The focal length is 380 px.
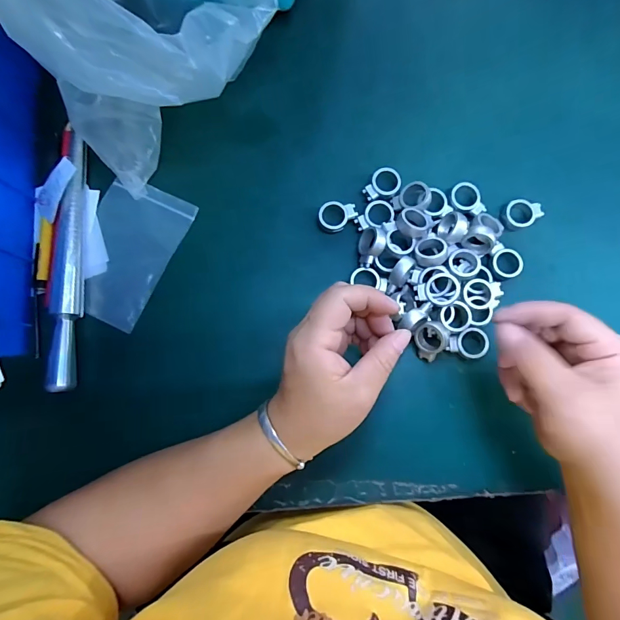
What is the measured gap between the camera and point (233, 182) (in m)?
0.339

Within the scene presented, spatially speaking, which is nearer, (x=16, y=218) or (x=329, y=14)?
(x=16, y=218)

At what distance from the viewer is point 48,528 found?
0.710 ft

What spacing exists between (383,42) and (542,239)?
0.793ft

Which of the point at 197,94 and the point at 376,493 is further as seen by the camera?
the point at 376,493

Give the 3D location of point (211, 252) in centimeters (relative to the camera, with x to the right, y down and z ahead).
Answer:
(-8.7, -5.0, 34.0)

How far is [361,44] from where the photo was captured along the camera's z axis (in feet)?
1.233

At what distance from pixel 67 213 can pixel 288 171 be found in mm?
190

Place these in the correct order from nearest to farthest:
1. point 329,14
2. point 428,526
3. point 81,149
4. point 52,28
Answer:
point 52,28
point 428,526
point 81,149
point 329,14

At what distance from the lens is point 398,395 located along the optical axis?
319 mm

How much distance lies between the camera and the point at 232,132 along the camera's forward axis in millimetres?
341

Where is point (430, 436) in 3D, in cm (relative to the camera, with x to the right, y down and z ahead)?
(10.0, 10.6, 31.5)

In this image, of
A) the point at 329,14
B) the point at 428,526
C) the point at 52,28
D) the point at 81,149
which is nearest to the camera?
the point at 52,28

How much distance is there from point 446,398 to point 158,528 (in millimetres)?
235

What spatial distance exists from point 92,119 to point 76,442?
314mm

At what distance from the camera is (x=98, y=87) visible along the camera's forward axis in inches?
9.67

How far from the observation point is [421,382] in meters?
0.321

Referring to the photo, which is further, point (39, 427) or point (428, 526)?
point (39, 427)

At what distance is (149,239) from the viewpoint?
0.333m

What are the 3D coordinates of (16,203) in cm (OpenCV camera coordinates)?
(-23.7, -8.6, 30.8)

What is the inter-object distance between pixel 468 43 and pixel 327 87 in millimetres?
150

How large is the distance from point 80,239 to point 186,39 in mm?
178

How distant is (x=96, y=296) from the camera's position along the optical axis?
326 millimetres
